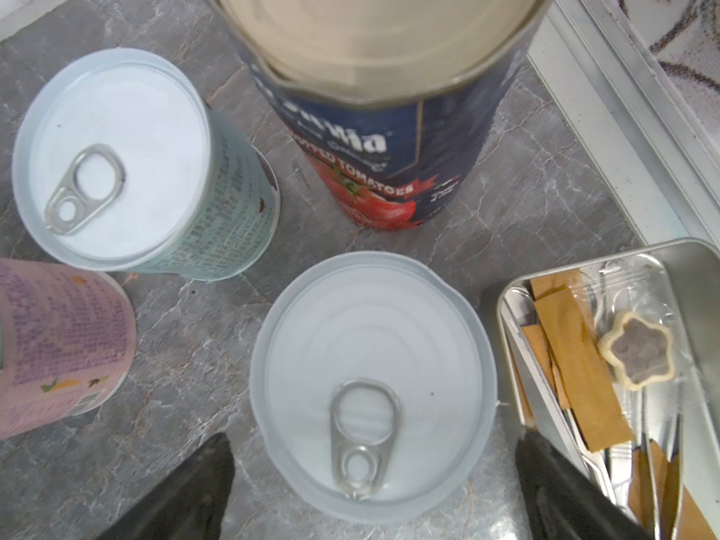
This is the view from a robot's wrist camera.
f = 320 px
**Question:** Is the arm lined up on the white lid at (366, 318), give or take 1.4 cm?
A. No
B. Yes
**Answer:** A.

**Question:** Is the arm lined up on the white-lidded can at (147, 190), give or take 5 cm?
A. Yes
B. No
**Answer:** B.

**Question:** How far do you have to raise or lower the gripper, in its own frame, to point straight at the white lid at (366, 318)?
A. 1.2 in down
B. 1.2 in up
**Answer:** B.

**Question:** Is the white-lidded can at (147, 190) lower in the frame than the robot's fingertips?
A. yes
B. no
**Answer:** B.

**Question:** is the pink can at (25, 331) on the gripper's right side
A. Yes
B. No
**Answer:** B.

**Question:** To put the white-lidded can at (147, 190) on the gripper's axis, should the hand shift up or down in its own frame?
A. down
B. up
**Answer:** B.

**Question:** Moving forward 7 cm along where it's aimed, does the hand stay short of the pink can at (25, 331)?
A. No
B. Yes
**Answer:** A.

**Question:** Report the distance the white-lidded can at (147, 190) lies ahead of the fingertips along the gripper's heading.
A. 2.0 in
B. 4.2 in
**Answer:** A.

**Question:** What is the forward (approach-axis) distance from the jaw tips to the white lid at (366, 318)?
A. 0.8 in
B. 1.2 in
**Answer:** A.

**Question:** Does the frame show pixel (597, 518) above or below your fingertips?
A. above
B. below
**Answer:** B.

